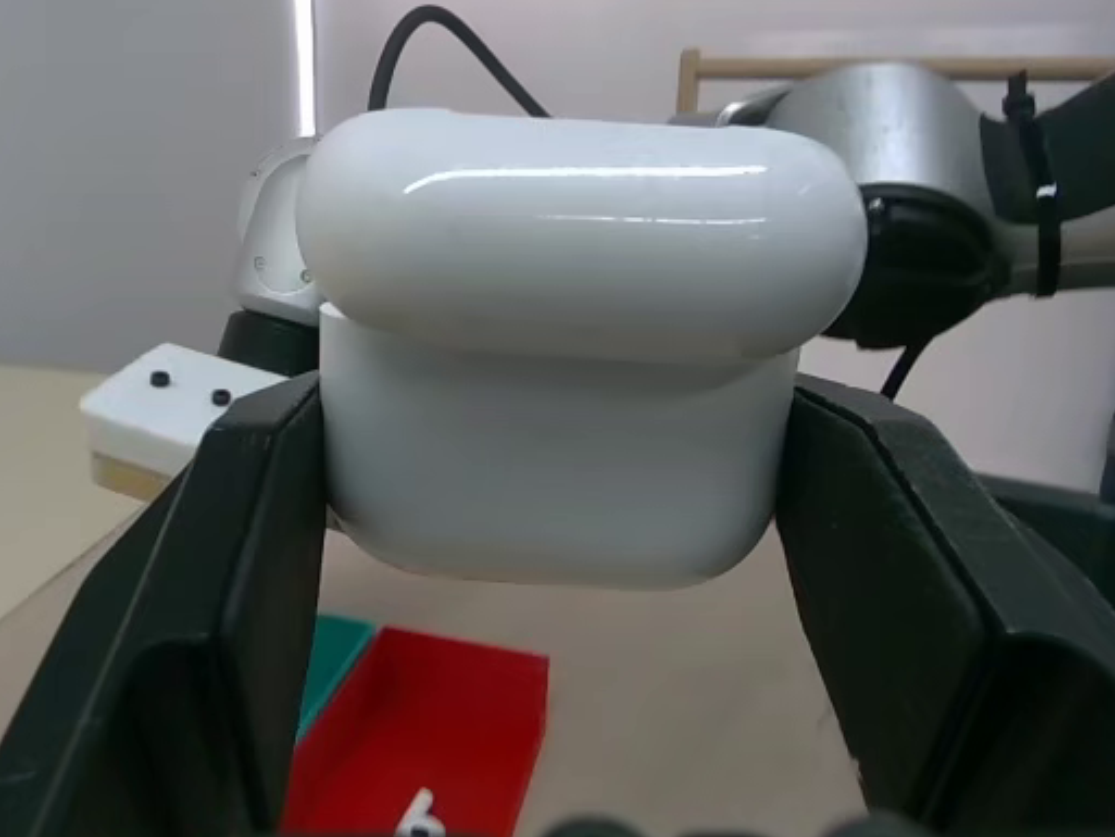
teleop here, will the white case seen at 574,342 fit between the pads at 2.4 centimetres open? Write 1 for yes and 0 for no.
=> 0
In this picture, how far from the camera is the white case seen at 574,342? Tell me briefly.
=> In camera coordinates, the white case seen at 574,342 has a depth of 7.9 centimetres.
